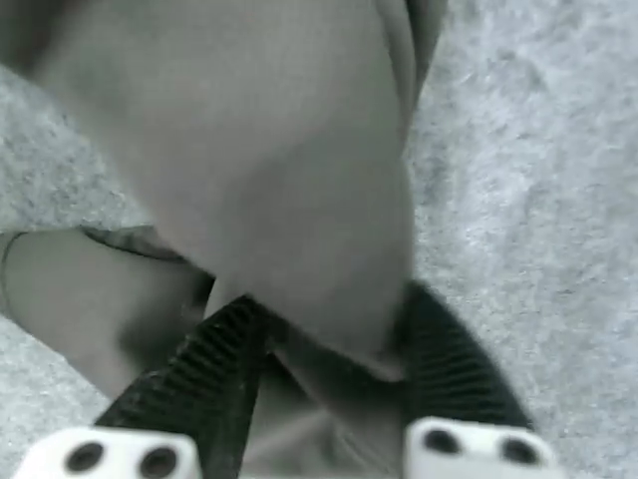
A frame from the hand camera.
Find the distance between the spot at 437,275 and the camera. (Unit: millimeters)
143 mm
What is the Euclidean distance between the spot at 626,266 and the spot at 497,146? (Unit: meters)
0.058 m
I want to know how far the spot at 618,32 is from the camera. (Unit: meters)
0.104 m
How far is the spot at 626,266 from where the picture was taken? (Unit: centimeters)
13.6 cm
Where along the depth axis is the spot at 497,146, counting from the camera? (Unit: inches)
4.7 in
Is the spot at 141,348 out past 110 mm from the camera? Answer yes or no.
yes
